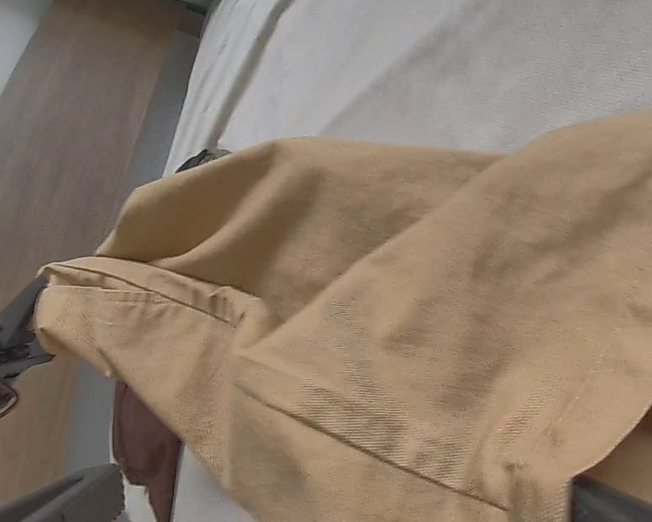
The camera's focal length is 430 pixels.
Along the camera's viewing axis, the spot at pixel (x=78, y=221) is 96.3 centimetres out.
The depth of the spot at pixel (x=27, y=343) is 33.5 centimetres.
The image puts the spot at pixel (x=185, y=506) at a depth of 44.4 centimetres.
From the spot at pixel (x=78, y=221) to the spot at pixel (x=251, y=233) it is 94.0 centimetres.
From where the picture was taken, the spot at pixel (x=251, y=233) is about 21.3 centimetres away.
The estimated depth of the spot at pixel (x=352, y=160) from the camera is 17.9 centimetres.
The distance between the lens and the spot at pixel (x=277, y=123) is 47.0 centimetres.
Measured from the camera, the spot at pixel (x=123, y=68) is 111.8 centimetres away.
